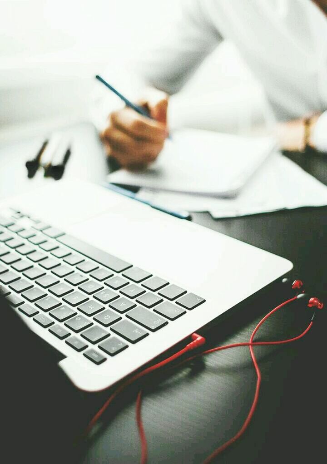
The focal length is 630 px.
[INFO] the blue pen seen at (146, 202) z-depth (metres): 0.72
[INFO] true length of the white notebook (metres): 0.22
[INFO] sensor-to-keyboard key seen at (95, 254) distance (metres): 0.61
